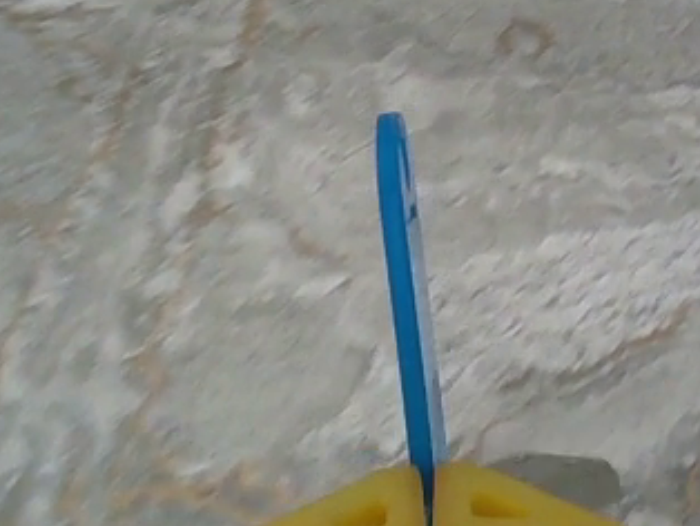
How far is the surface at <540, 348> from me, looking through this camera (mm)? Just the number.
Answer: 231
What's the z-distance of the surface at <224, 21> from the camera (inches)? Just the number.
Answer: 9.5
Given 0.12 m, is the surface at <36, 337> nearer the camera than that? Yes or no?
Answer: No
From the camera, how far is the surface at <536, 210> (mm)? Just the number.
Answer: 232
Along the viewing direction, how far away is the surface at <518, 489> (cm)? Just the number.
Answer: 8.6
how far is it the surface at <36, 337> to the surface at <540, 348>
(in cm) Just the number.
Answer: 13.6
